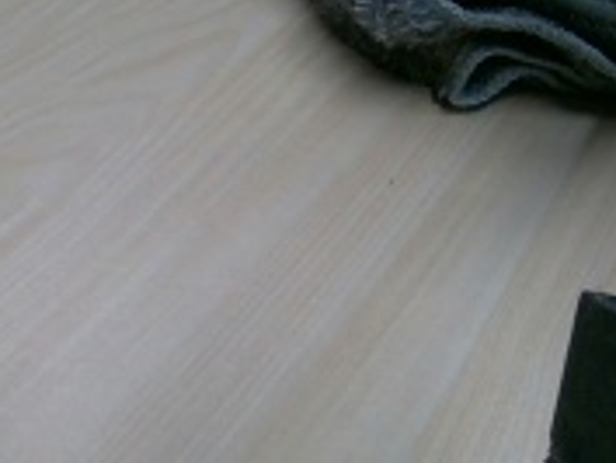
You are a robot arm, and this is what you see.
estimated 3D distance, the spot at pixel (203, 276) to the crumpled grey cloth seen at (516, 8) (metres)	0.150
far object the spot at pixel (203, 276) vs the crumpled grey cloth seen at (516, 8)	crumpled grey cloth seen at (516, 8)
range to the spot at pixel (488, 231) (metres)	0.233
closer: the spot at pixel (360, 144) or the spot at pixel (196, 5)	spot at pixel (360, 144)
